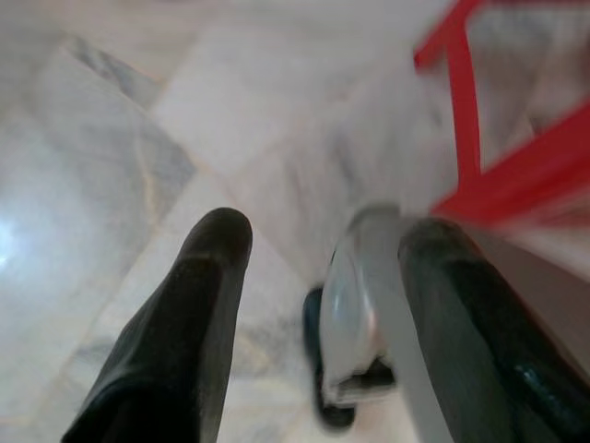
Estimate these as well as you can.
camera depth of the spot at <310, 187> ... 59.5 cm
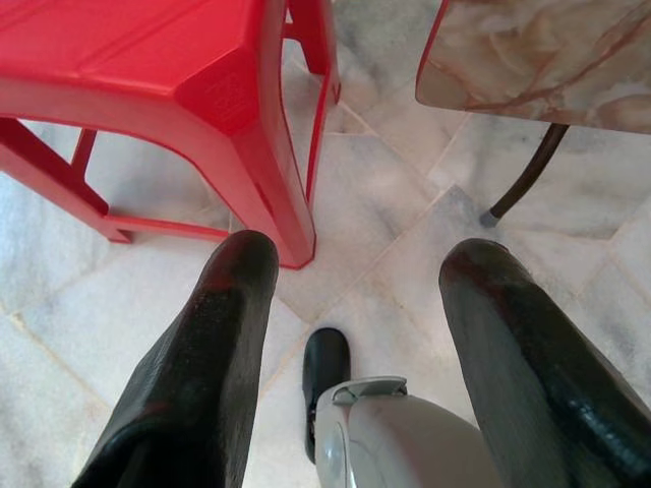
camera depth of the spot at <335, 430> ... 30.3 cm
